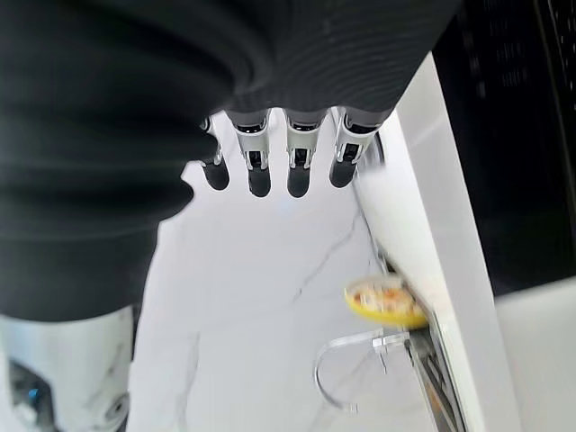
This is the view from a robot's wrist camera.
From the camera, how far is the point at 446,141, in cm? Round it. roughly 28 centimeters
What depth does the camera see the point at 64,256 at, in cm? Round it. roughly 5 centimeters
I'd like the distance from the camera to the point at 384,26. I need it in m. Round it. roughly 0.06 meters
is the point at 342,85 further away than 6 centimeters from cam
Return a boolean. true
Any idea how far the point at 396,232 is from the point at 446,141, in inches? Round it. roughly 9 inches
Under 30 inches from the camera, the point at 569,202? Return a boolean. true
